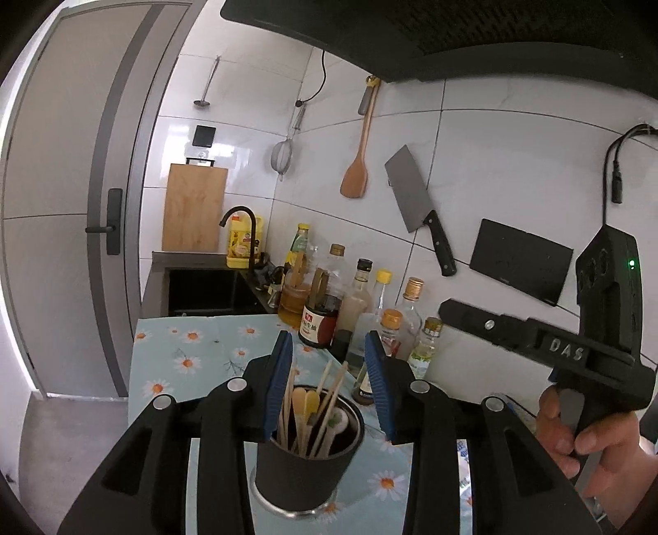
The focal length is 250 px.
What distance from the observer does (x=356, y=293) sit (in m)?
0.554

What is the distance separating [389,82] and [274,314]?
74.5 centimetres

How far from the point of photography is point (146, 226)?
0.834 metres

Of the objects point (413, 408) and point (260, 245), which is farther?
point (260, 245)

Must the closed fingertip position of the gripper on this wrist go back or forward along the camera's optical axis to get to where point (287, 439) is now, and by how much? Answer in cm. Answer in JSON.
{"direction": "forward", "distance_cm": 11.2}

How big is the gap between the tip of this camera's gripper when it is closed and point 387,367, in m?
0.047

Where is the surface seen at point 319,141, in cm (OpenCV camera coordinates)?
(-3.8, -46.5, 79.6)

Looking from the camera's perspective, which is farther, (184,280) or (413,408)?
(184,280)

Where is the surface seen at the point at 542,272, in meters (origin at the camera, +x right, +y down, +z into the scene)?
(0.316, -0.005, 0.281)

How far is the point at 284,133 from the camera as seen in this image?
3.296 feet

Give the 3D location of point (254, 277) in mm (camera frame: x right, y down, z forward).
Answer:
(-306, 7, 991)

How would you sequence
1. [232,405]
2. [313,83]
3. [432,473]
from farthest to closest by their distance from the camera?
[313,83]
[232,405]
[432,473]

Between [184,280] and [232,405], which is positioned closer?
[232,405]

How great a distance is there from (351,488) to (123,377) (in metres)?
1.365

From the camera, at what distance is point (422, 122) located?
0.456 meters

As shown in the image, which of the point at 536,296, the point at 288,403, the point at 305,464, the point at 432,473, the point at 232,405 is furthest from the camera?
the point at 536,296

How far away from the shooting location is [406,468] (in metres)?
0.311

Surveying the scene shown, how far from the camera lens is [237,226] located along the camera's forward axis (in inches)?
39.72

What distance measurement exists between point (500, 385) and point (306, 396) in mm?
326

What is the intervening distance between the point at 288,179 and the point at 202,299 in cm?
62.2

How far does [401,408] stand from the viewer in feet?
0.221

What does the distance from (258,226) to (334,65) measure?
0.754m

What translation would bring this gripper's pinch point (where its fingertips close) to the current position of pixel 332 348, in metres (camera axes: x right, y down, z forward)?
(0.006, 0.140, 0.460)

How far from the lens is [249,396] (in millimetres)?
74

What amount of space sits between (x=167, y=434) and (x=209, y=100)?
44.93 inches

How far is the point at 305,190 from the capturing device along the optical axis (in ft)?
2.822

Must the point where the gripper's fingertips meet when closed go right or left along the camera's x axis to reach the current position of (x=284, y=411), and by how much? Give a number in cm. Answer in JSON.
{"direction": "left", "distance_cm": 4.9}
